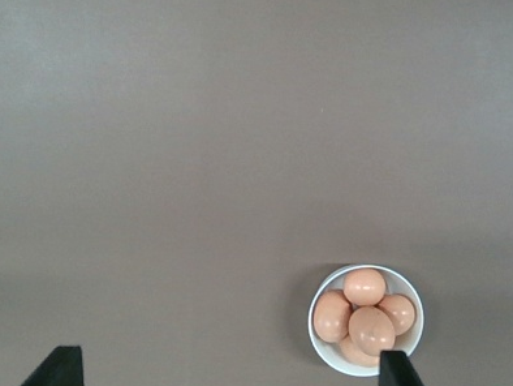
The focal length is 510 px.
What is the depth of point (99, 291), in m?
0.551
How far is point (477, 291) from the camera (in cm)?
55.9
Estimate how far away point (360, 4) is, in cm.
52.3
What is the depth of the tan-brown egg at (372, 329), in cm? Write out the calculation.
Physical size ≈ 4.1 cm
Opposite edges: (355, 341), (389, 318)
Apparent size = √((389 − 355)² + (341 − 318)²) = 41 px
Distance = focal length × physical size / apparent size = 510 × 4.1 / 41 = 51.0 cm
